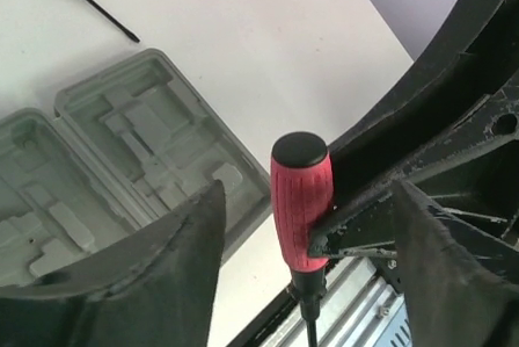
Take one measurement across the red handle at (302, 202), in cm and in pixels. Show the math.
True size ≈ 2.0 cm
Edges: (272, 202), (331, 202)
Apparent size = 331 − 272 = 59 px
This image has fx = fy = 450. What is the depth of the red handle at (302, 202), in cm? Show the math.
Distance from the camera = focal length × true size ÷ apparent size = 450 × 2.0 ÷ 59 = 15.3 cm
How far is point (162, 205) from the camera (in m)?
0.39
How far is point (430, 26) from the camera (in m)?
0.79
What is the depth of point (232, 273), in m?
0.42
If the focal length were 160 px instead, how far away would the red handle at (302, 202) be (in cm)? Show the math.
Distance from the camera = focal length × true size ÷ apparent size = 160 × 2.0 ÷ 59 = 5.4 cm
